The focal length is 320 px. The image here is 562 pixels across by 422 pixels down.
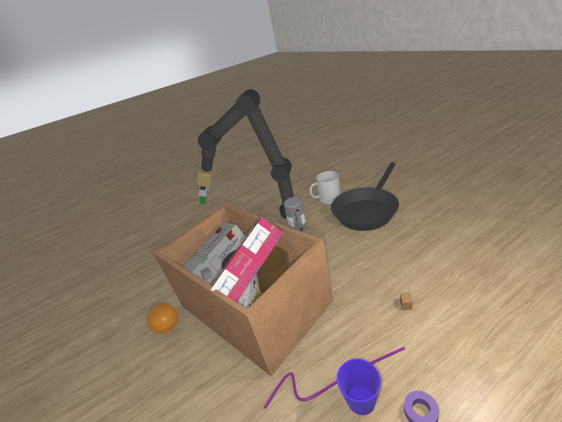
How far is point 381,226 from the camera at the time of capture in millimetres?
1102

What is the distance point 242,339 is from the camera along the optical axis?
74.0 centimetres

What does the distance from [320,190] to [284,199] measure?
0.155 m

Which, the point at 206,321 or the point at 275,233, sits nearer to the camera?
the point at 275,233

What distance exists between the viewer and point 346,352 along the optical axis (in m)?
0.759

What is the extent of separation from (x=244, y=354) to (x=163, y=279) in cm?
46.1

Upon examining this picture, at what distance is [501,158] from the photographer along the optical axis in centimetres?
131.6

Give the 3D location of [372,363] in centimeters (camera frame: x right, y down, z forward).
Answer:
(20.6, 34.2, 71.9)

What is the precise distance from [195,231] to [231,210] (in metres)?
0.123

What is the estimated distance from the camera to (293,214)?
3.685 ft

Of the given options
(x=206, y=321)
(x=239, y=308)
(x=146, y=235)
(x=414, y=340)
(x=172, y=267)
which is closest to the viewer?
(x=239, y=308)

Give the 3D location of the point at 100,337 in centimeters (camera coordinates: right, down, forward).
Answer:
(-53.6, 37.6, 94.8)

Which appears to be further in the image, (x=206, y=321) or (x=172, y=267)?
(x=206, y=321)

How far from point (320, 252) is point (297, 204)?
358 mm

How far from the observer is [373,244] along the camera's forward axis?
1046 mm

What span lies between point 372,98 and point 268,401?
7.048 ft

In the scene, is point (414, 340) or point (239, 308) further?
point (414, 340)

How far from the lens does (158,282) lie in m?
1.103

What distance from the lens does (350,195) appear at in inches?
49.62

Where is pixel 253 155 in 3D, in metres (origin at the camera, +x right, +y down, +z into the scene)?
(-0.158, -0.327, 1.875)

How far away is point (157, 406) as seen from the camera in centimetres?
74.0

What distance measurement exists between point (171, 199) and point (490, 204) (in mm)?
1369

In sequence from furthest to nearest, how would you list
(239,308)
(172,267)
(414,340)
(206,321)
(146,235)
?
(146,235) → (206,321) → (172,267) → (414,340) → (239,308)
